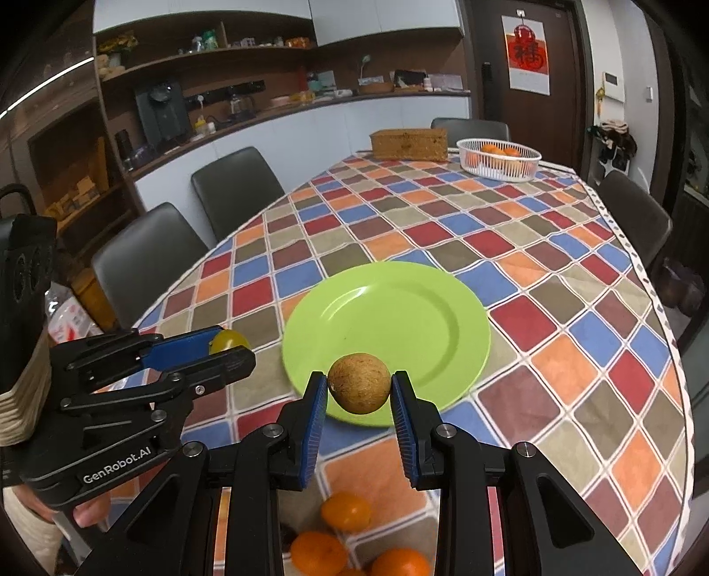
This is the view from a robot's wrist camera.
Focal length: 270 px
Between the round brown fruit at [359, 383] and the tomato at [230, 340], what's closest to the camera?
round brown fruit

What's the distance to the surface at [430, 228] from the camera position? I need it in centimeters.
45.3

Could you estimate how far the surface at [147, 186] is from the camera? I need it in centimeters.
69.4

